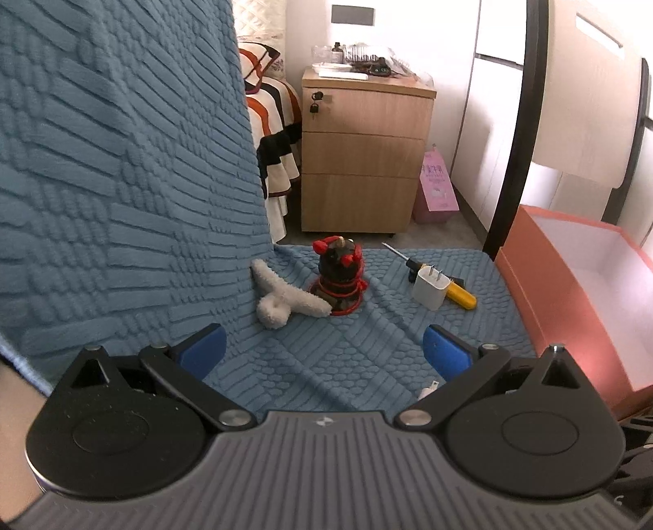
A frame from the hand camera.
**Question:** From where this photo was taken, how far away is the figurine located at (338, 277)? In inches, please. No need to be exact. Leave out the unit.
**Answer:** 16

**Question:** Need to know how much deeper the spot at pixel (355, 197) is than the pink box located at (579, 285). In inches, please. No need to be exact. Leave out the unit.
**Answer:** 33

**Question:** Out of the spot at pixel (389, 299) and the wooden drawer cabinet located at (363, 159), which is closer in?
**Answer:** spot at pixel (389, 299)

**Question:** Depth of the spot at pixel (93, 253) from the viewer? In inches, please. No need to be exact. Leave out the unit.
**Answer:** 5

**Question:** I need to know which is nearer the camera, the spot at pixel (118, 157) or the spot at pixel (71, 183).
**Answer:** spot at pixel (71, 183)

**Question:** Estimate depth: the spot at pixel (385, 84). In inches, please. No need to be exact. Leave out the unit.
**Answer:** 33

